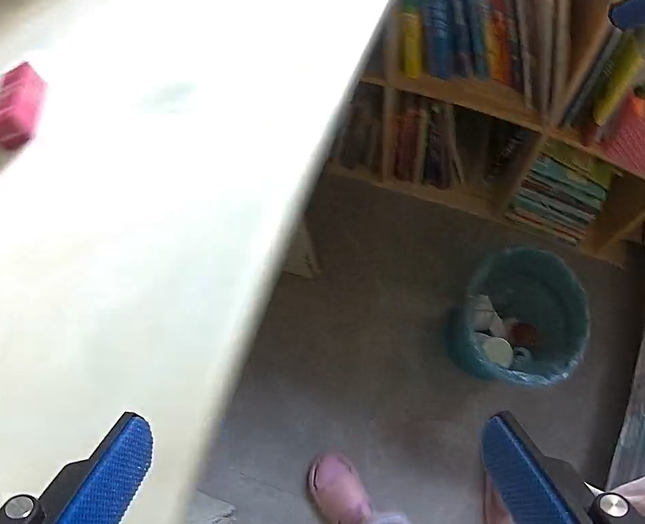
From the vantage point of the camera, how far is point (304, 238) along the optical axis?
0.74 metres

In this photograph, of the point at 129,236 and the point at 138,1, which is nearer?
the point at 129,236

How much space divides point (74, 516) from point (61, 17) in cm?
39.3

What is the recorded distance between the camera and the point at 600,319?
871 millimetres

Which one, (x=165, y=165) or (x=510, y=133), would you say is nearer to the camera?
(x=165, y=165)

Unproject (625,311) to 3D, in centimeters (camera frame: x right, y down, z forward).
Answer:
(78.6, 10.4, 86.7)

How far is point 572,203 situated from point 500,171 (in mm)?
191

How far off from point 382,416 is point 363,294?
27.6 centimetres

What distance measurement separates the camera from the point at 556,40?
17.85 inches

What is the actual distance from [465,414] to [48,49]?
937 millimetres

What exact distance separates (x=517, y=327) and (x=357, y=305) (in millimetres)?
358

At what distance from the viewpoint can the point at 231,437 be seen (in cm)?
84.3

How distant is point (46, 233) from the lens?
189mm

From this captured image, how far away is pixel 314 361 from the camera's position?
35.09 inches

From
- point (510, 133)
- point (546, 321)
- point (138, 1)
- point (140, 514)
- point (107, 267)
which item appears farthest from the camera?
point (510, 133)

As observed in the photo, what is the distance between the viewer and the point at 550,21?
1.425 ft

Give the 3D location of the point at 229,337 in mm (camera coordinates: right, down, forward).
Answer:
(-37, 30, 164)

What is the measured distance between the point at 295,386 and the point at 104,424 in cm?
75.0

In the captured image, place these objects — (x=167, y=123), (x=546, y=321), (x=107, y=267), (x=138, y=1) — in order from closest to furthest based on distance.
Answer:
(x=107, y=267) < (x=167, y=123) < (x=138, y=1) < (x=546, y=321)

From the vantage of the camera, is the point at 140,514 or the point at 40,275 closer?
the point at 140,514

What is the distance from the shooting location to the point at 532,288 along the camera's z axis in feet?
2.44

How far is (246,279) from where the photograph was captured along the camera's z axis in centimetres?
17.1

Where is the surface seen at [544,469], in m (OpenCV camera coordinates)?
(0.049, 0.044, 0.074)
